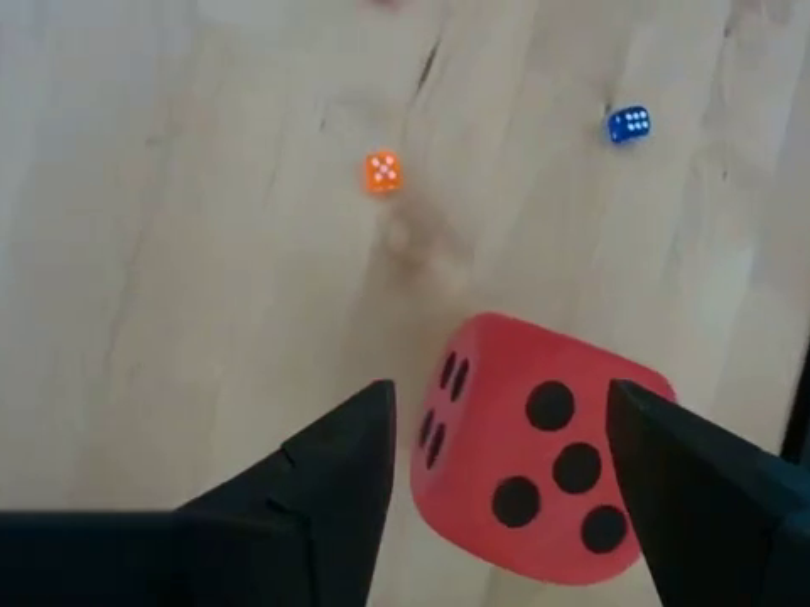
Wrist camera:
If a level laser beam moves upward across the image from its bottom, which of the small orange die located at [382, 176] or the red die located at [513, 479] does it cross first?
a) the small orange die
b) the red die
b
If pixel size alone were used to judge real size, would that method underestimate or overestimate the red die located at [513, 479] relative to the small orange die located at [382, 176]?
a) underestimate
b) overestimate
b
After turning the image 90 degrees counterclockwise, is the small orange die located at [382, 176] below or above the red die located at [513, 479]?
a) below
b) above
a
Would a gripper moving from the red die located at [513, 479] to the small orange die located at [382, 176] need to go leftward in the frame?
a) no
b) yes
b
